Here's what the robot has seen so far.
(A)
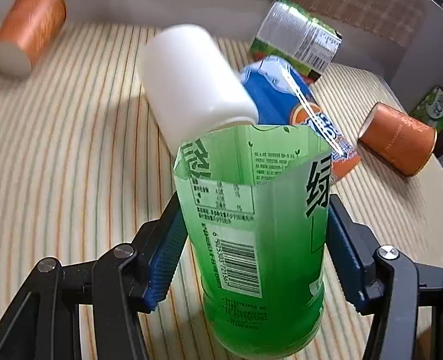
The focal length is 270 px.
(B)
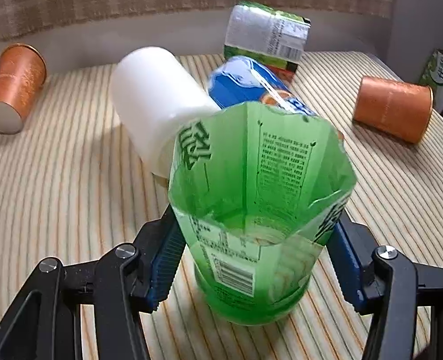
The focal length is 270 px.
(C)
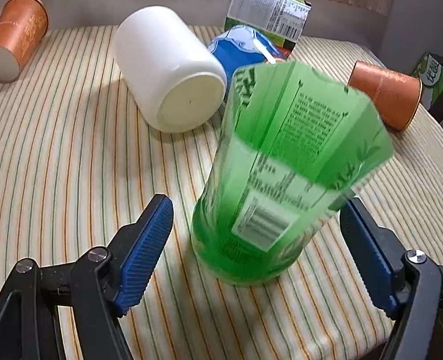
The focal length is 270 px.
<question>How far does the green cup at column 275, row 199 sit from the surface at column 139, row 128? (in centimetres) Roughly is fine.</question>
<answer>17</answer>
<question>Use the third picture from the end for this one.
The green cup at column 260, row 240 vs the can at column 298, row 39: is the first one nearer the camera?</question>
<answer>Yes.</answer>
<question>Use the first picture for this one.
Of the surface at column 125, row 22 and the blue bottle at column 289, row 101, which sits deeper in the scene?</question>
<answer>surface at column 125, row 22</answer>
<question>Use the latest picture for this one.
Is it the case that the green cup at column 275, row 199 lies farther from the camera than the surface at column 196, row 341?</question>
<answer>No.</answer>
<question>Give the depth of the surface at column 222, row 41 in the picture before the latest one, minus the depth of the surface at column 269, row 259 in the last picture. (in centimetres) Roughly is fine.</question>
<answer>25</answer>
